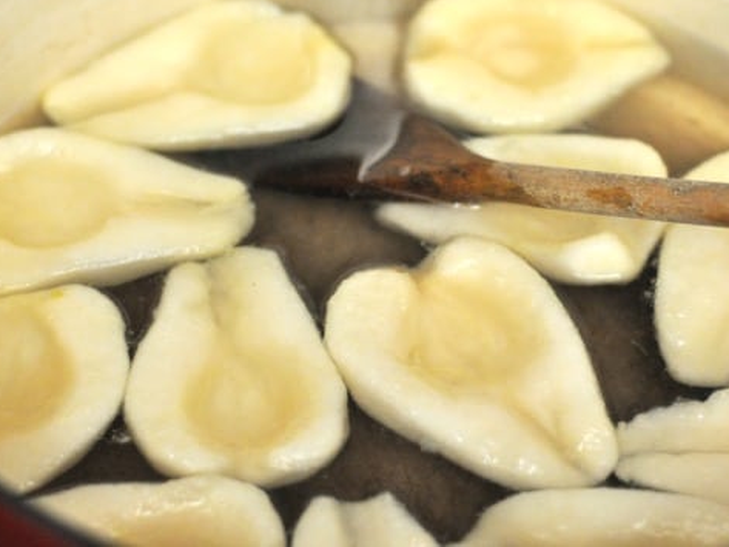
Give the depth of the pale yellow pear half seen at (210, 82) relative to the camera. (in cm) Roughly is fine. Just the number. 49
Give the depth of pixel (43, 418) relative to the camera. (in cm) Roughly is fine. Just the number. 41
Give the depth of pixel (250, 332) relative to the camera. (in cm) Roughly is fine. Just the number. 43
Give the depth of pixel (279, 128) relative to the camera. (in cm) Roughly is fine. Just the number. 47
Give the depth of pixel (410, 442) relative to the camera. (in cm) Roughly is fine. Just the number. 42
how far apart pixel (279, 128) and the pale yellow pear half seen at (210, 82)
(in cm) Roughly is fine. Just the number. 3
